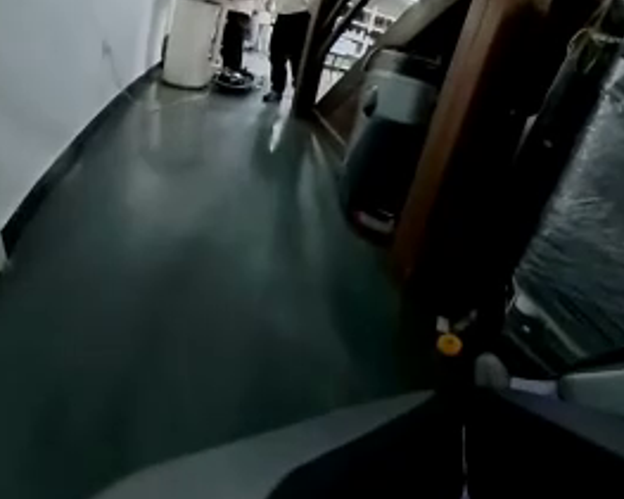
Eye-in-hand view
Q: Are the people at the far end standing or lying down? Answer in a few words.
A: Standing up
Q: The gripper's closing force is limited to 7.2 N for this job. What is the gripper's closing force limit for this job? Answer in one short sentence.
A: The closing force limit is 7.2 N.
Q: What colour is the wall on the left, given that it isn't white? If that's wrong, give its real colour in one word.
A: White
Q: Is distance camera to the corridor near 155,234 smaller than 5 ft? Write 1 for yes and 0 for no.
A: 1
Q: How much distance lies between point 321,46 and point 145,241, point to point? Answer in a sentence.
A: The distance is about 6.4 ft.
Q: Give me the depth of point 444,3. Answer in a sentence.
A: Point 444,3 sits about 3.8 ft away.
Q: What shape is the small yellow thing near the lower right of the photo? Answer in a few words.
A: Roughly round
